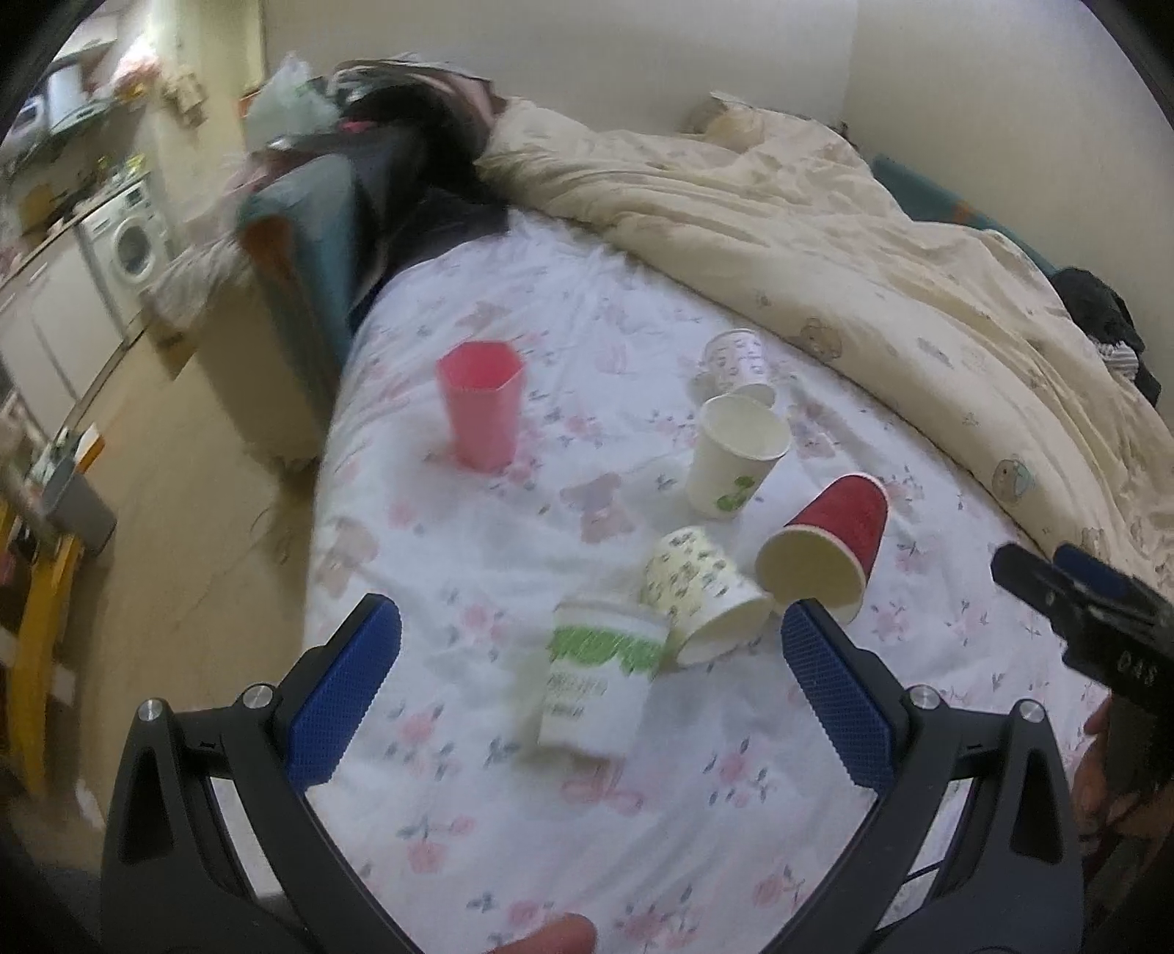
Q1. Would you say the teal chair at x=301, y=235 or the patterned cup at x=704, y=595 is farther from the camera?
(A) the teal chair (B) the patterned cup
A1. A

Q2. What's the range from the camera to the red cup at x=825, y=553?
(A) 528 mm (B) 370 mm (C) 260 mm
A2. C

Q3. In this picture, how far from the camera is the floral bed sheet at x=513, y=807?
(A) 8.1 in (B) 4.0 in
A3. A

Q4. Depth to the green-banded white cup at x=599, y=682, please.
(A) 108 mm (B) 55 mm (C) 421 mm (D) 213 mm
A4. D

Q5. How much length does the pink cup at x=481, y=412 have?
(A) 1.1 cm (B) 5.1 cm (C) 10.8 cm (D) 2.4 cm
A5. C

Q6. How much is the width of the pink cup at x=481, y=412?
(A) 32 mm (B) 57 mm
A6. B

